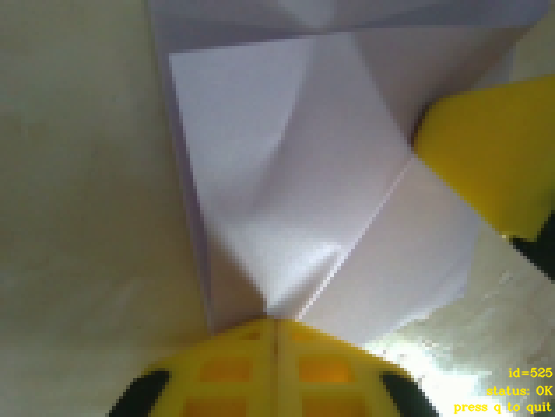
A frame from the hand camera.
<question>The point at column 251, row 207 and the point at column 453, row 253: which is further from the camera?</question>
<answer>point at column 453, row 253</answer>
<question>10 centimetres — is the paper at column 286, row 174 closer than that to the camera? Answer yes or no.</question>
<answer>Yes.</answer>
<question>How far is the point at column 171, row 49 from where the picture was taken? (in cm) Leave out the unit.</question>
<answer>5.9</answer>
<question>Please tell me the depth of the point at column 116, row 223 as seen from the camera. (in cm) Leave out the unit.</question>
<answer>6.6</answer>
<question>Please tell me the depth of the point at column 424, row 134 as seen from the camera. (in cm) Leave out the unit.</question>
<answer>8.6</answer>
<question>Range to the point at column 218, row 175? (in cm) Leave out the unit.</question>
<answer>7.2</answer>
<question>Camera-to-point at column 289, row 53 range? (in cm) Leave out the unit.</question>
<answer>6.8</answer>
